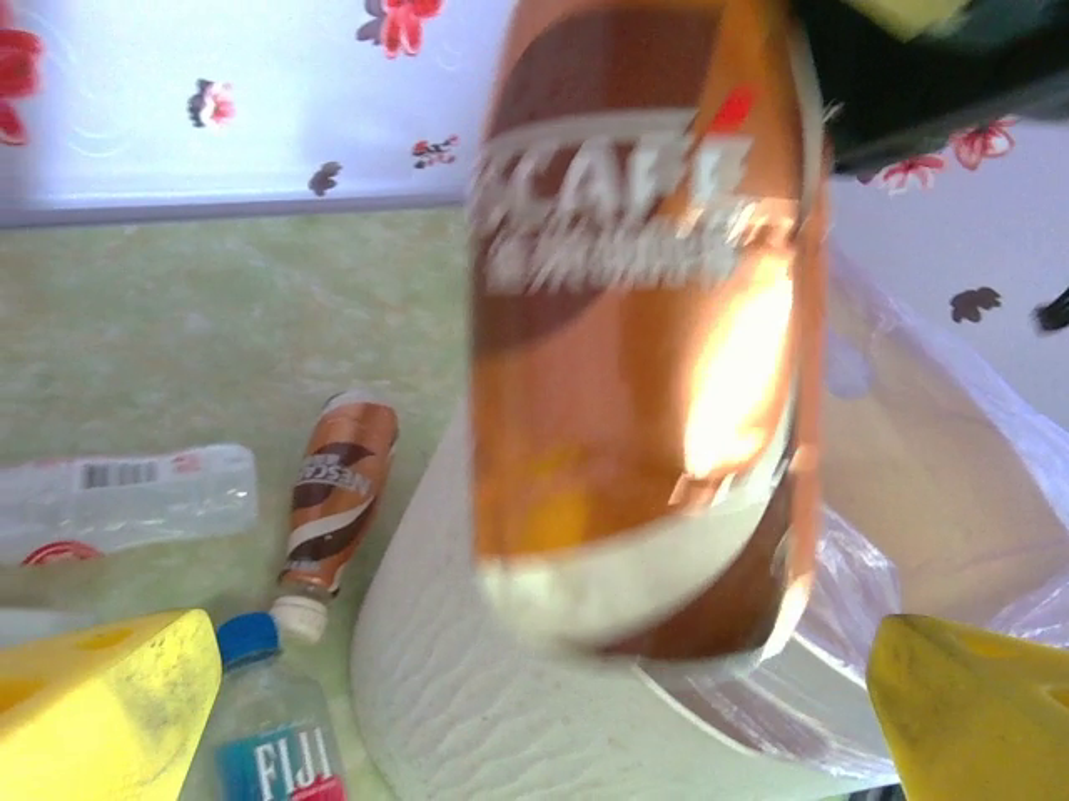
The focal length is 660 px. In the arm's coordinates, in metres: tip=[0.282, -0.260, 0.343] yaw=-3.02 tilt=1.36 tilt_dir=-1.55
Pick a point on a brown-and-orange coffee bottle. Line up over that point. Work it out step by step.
Brown-and-orange coffee bottle: pixel (647, 226)
Where the gripper would land: (542, 604)
Offset right in the image ≈ -0.010 m, ignoring height (the point only appears right of the landing spot because of the viewpoint)
Offset up in the image ≈ 0.028 m
Image right, in the arm's axes = (cos(yaw), sin(yaw)) = (cos(-3.02), sin(-3.02)) = (-0.993, -0.121)
Image up, in the arm's axes = (-sin(yaw), cos(yaw)) = (0.121, -0.993)
Move = offset right · image right + offset up · image up = -0.010 · (-0.993, -0.121) + 0.028 · (0.121, -0.993) = (0.013, -0.027) m
New position = tip + move = (0.282, -0.260) + (0.013, -0.027) = (0.295, -0.287) m
Length of the move = √(0.013² + (-0.027)²) = 0.030 m
Lined up already (within 0.02 m)? 0.030 ≥ 0.02, so no
